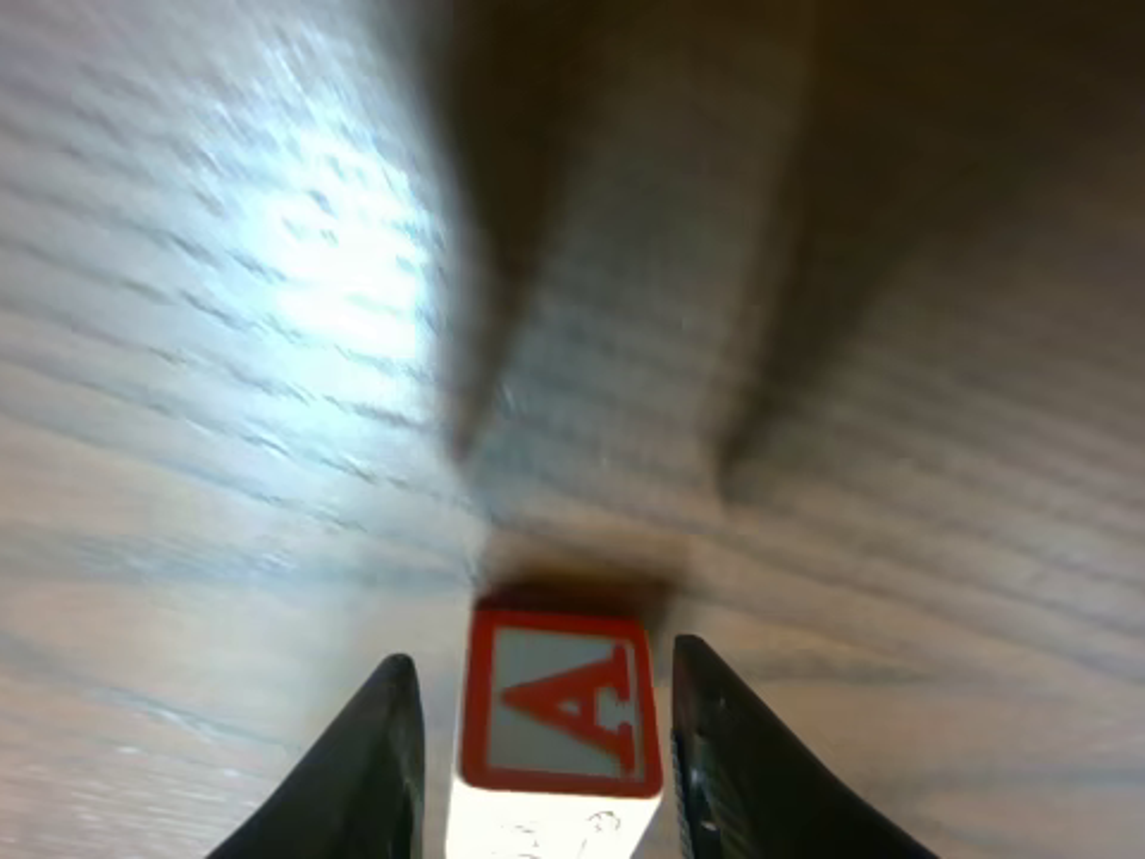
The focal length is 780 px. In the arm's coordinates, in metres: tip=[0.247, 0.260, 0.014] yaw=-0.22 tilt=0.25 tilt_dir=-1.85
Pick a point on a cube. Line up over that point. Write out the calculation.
Cube: at (559, 752)
Going straight down, the gripper lands at: (525, 545)
Offset right in the image ≈ 0.005 m
Offset up in the image ≈ -0.011 m
Image right, in the arm's axes = (cos(yaw), sin(yaw)) = (cos(-0.22), sin(-0.22)) = (0.976, -0.218)
Image up, in the arm's axes = (-sin(yaw), cos(yaw)) = (0.218, 0.976)
Move = offset right × image right + offset up × image up = 0.005 × (0.976, -0.218) + (-0.011) × (0.218, 0.976) = (0.002, -0.012) m
New position = tip + move = (0.247, 0.260) + (0.002, -0.012) = (0.249, 0.248) m
Length of the move = √(0.002² + (-0.012)²) = 0.012 m
Lined up before the move (within 0.02 m)? 0.012 < 0.02, so yes
